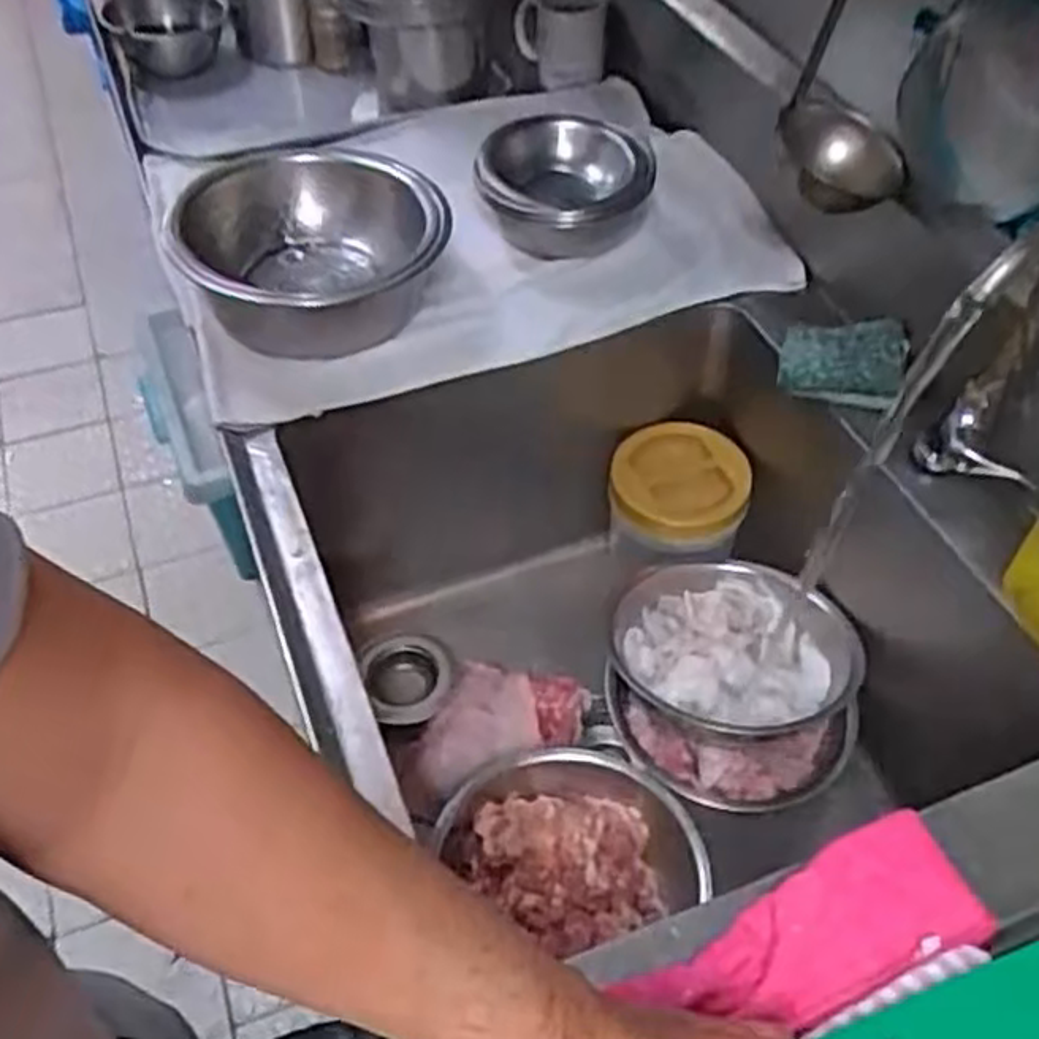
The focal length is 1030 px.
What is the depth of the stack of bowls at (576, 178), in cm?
103.5
